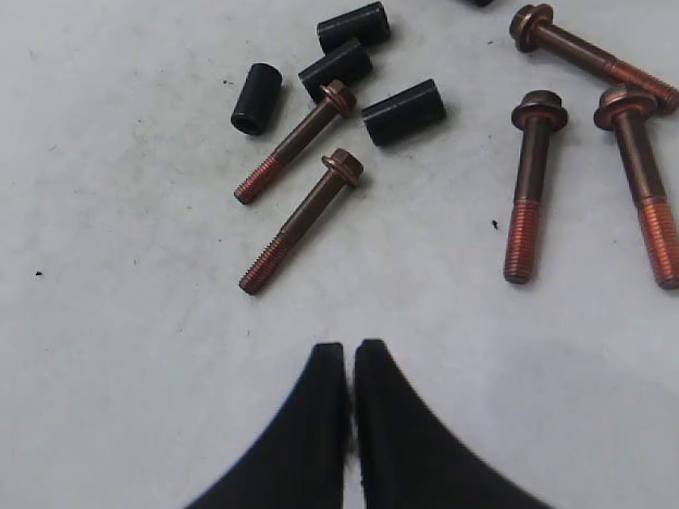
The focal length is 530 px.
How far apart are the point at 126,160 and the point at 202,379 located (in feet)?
0.45

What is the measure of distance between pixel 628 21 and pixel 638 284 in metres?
0.11

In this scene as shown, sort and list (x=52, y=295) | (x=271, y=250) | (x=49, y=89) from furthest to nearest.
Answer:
(x=49, y=89) > (x=52, y=295) > (x=271, y=250)

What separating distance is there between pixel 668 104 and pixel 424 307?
110mm

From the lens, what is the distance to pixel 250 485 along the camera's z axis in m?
0.07

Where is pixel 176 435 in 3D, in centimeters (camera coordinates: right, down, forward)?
(-6.1, 6.8, 20.5)

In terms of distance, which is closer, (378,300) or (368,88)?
(378,300)

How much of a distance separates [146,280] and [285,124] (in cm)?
9.7

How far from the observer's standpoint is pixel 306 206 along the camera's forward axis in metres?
0.22

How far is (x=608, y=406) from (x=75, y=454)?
19.6 centimetres

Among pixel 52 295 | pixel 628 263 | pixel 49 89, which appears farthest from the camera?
pixel 49 89

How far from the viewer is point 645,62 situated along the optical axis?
19.9 centimetres

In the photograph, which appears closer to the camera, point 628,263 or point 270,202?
point 628,263

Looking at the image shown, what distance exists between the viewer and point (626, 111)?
0.18m

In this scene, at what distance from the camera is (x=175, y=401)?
8.34 inches

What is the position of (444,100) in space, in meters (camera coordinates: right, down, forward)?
(0.045, -0.066, 0.227)

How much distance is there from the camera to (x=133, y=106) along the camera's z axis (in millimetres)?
306

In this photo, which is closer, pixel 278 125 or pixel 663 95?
pixel 663 95

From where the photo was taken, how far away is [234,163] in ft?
0.84

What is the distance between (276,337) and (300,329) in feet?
0.03

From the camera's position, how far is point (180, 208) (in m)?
0.26

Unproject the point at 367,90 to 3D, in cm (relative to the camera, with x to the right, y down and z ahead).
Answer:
(1.3, -7.6, 24.5)

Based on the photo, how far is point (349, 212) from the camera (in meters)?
0.22
